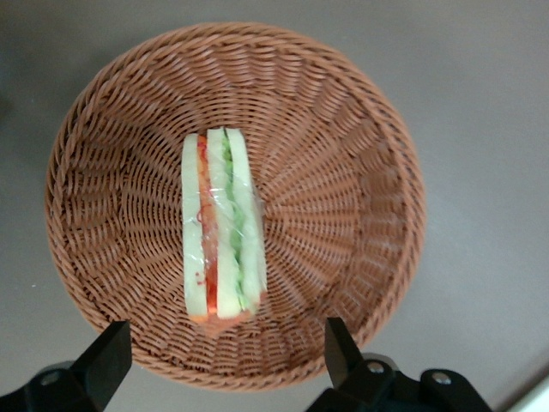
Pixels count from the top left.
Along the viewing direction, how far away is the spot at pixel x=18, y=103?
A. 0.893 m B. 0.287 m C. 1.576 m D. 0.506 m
B
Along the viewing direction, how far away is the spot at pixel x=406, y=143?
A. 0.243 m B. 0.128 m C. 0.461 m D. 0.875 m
A
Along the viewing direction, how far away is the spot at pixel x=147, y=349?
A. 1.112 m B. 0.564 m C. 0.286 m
C
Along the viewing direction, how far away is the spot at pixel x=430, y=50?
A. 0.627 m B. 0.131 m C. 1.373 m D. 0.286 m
D
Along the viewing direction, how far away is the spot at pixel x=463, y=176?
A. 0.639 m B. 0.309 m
B
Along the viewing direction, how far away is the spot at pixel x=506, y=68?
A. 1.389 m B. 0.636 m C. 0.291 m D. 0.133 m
C
